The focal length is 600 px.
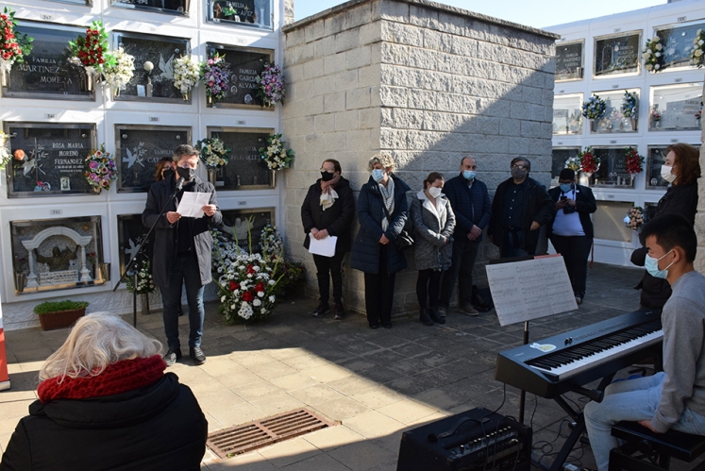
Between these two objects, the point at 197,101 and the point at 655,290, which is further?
the point at 197,101

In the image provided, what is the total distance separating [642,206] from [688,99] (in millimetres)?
1815

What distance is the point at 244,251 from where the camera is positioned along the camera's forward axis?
24.7ft

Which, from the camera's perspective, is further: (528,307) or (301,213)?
(301,213)

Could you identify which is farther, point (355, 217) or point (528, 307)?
point (355, 217)

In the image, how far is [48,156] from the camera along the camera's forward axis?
6.12m

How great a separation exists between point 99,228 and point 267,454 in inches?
153

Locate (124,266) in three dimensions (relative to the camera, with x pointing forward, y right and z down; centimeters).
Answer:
(667, -256, 35)

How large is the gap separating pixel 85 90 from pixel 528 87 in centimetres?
549

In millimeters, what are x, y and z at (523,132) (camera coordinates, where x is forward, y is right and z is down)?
(8056, 2289, -1379)

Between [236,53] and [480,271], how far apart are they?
4.14 metres

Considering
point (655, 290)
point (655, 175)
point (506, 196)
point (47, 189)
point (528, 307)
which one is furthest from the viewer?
point (655, 175)

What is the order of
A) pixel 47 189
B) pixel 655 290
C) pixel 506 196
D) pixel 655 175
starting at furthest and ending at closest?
pixel 655 175
pixel 506 196
pixel 47 189
pixel 655 290

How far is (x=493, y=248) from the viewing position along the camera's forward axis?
7846 mm

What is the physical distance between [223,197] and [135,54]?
1892 millimetres

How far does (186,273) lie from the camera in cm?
517

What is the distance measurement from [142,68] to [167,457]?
5.67 m

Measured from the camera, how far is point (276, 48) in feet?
25.4

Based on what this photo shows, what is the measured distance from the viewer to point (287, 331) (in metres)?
6.22

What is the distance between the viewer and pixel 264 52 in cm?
764

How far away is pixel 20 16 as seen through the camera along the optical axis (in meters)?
5.84

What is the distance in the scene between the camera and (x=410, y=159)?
6825 millimetres

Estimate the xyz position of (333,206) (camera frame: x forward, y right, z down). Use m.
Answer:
(6.63, -0.21, -0.32)
